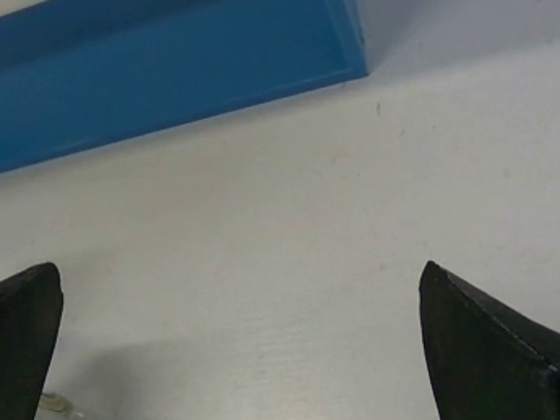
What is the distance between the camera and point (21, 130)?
55.5 cm

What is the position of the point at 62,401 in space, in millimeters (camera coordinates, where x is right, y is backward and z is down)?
(-134, -387, 117)

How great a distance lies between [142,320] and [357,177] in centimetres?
17.6

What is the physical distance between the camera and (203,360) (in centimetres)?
40.4

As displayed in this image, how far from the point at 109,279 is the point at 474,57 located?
11.96 inches

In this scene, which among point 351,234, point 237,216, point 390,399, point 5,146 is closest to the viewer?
point 390,399

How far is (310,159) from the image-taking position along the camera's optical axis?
0.452 metres

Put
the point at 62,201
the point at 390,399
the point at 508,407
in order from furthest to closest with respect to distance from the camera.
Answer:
the point at 62,201, the point at 390,399, the point at 508,407

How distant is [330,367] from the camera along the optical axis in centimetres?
37.6

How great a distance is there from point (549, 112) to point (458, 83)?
0.064 meters

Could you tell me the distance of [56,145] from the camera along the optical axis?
1.742ft

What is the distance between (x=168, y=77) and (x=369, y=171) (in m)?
0.199

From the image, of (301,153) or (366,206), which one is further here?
(301,153)

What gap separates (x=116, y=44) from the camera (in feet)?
1.873

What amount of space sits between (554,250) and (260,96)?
236mm

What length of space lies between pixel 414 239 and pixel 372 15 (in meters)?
0.199

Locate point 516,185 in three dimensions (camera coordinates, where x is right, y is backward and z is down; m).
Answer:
(0.145, -0.394, -0.015)

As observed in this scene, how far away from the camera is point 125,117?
1.708 ft

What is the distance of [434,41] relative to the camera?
0.469m

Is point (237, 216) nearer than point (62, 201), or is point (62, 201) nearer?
point (237, 216)

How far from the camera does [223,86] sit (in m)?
0.502

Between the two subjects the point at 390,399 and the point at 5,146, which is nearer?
the point at 390,399

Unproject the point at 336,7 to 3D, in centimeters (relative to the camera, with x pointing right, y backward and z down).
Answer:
(3.7, -41.6, -13.3)
